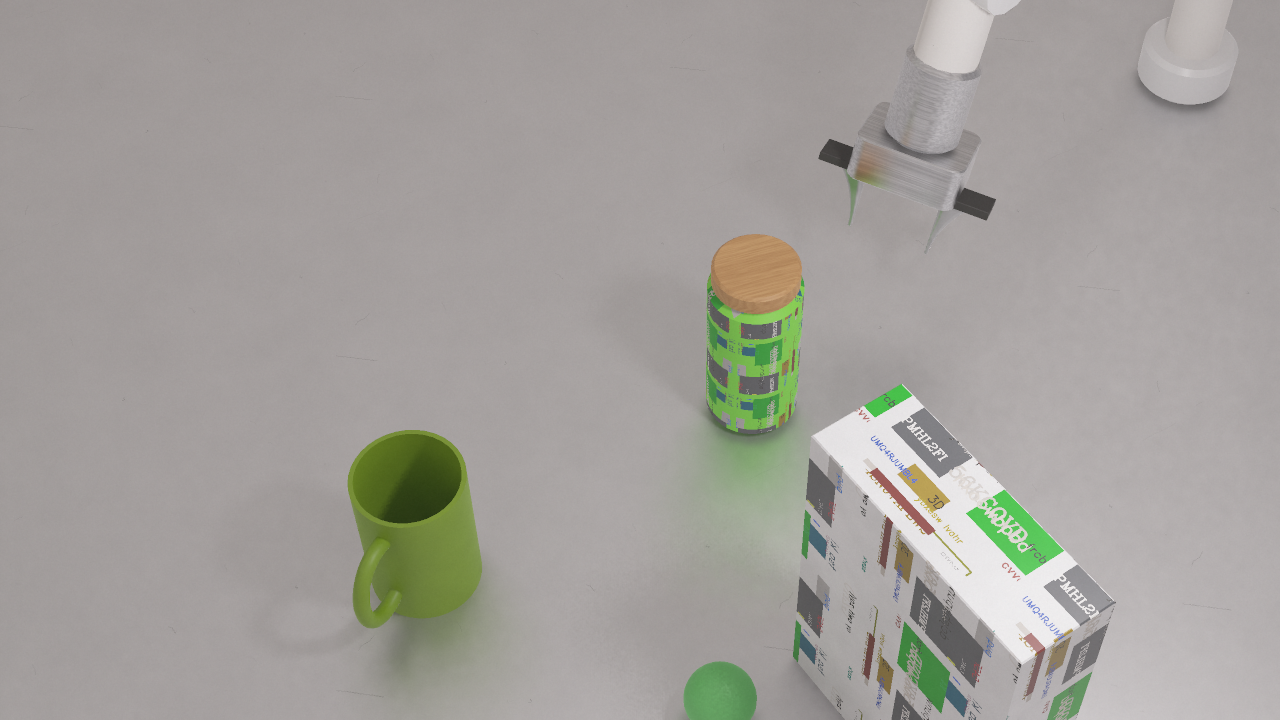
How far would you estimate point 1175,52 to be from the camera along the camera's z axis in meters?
1.391

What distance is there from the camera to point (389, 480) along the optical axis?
1136mm

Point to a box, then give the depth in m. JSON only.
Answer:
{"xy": [934, 581], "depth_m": 0.900}

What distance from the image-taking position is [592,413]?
1240 millimetres

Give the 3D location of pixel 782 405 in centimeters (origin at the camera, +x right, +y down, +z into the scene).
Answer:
(9.2, 2.9, 120.6)

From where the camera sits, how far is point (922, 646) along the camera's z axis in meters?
0.948

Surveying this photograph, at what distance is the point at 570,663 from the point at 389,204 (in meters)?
0.408

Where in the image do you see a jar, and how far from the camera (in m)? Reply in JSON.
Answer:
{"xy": [753, 333], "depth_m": 1.138}

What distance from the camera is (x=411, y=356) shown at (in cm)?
127.4

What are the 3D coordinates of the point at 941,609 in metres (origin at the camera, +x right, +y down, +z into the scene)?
(0.147, 0.122, 0.908)

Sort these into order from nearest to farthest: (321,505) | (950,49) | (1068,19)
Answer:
(950,49)
(321,505)
(1068,19)

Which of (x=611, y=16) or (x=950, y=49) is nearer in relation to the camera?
(x=950, y=49)

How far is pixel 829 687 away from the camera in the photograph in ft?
3.583

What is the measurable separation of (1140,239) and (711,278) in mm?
366

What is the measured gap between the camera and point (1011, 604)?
0.880 m

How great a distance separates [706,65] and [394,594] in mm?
532

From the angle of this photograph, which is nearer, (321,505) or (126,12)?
(321,505)

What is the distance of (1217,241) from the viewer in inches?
52.06

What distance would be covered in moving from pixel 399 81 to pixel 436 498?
0.420 meters
